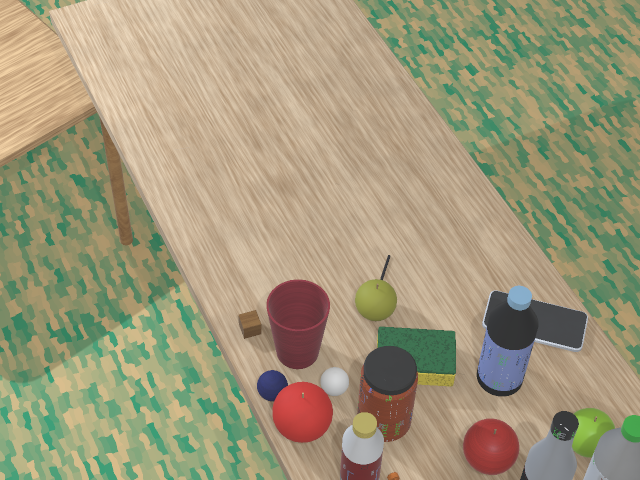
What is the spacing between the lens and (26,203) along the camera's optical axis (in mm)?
2775

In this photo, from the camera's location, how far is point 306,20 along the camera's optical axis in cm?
219.2

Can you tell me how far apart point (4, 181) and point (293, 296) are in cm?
132.5

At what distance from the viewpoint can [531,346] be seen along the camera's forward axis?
1.63 metres

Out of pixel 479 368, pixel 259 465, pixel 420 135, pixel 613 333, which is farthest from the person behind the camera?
pixel 613 333

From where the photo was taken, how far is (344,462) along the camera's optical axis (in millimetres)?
1563

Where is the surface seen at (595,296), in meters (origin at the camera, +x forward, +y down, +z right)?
(2.645, 0.122, 0.596)

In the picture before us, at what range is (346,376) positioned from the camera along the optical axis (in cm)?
168.4

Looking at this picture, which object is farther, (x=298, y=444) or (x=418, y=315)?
(x=418, y=315)

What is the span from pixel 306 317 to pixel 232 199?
0.28 m

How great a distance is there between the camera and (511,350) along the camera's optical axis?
1.62 m

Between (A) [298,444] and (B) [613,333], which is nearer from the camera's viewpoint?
(A) [298,444]

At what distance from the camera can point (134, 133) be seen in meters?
2.01

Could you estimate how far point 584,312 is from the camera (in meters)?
1.79

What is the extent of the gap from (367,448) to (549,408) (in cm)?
31.3

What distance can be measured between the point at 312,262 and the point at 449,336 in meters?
0.25

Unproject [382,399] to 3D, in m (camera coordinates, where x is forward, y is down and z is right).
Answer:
(1.568, 0.205, 0.080)
